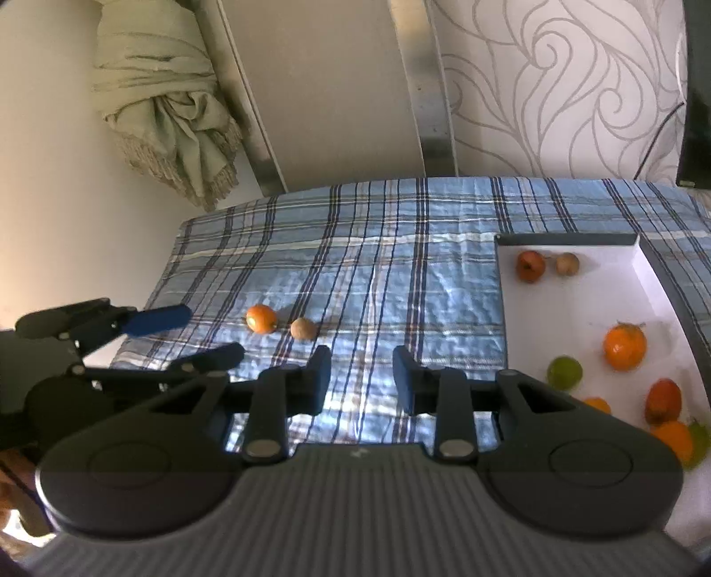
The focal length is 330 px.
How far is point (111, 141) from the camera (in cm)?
44.9
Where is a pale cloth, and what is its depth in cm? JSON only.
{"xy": [169, 111], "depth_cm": 46.4}
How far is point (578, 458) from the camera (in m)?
0.045
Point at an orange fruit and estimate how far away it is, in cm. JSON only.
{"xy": [261, 318], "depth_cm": 33.0}
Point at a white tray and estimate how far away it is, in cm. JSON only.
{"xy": [640, 270], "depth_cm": 25.0}
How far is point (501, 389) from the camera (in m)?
0.076
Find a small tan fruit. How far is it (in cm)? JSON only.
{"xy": [302, 329], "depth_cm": 31.3}
